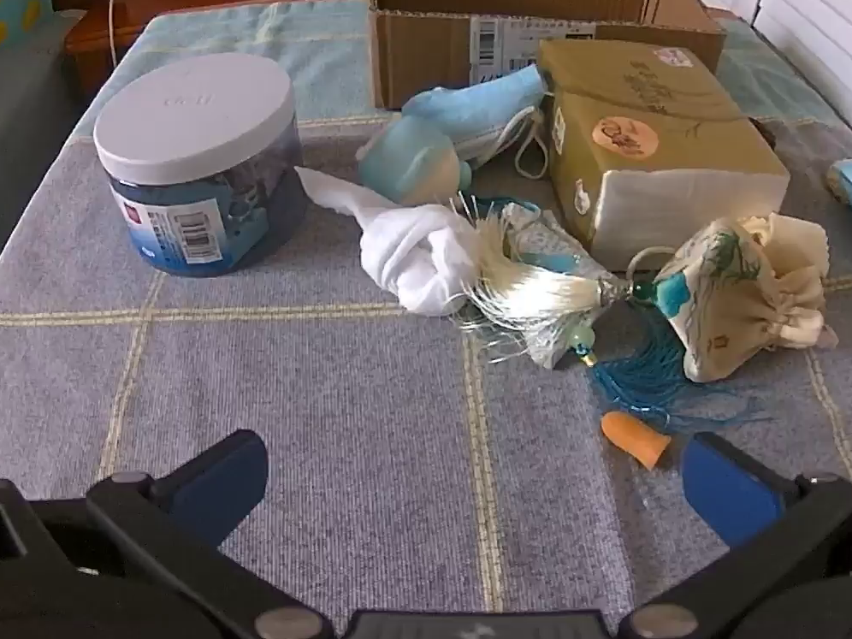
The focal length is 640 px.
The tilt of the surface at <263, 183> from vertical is 13 degrees.
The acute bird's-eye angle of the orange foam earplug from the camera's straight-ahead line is 47 degrees.
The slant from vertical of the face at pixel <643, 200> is 4 degrees.
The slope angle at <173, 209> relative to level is 88 degrees.
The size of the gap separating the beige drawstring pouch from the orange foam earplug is 0.028 m.
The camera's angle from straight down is 40 degrees.
